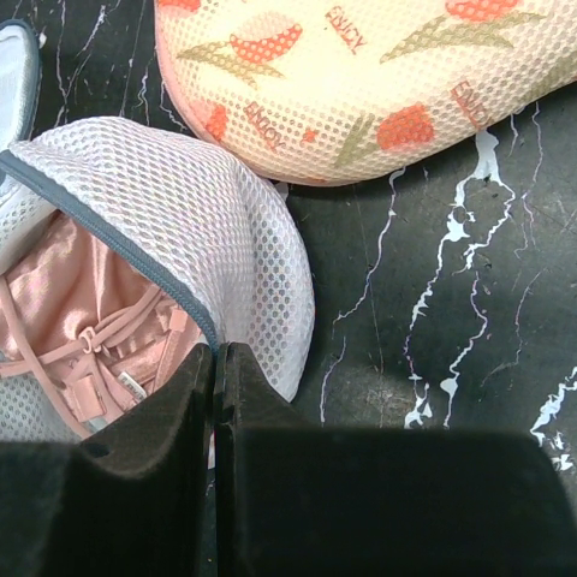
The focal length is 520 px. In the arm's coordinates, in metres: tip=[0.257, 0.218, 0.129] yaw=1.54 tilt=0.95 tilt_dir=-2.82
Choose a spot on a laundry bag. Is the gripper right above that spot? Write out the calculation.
Laundry bag: at (116, 180)
Where the gripper would land: (303, 332)
Offset right in the image ≈ -0.039 m
Offset up in the image ≈ 0.054 m
Image right, in the arm's axes = (cos(yaw), sin(yaw)) = (cos(1.54), sin(1.54)) = (0.031, 1.000)
Image up, in the arm's axes = (-sin(yaw), cos(yaw)) = (-1.000, 0.031)
Move = offset right * image right + offset up * image up = -0.039 * (0.031, 1.000) + 0.054 * (-1.000, 0.031) = (-0.055, -0.037) m
New position = tip + move = (0.257, 0.218) + (-0.055, -0.037) = (0.202, 0.181) m
Length of the move = sqrt((-0.055)^2 + (-0.037)^2) = 0.066 m
Lined up (within 0.02 m)? 0.066 >= 0.02, so no
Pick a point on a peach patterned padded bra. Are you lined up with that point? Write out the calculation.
Peach patterned padded bra: at (84, 325)
Where the gripper would land: (303, 332)
Offset right in the image ≈ -0.092 m
Offset up in the image ≈ 0.003 m
Image right, in the arm's axes = (cos(yaw), sin(yaw)) = (cos(1.54), sin(1.54)) = (0.031, 1.000)
Image up, in the arm's axes = (-sin(yaw), cos(yaw)) = (-1.000, 0.031)
Move = offset right * image right + offset up * image up = -0.092 * (0.031, 1.000) + 0.003 * (-1.000, 0.031) = (-0.006, -0.092) m
New position = tip + move = (0.257, 0.218) + (-0.006, -0.092) = (0.251, 0.126) m
Length of the move = sqrt((-0.006)^2 + (-0.092)^2) = 0.092 m
Lined up (within 0.02 m)? 0.092 >= 0.02, so no
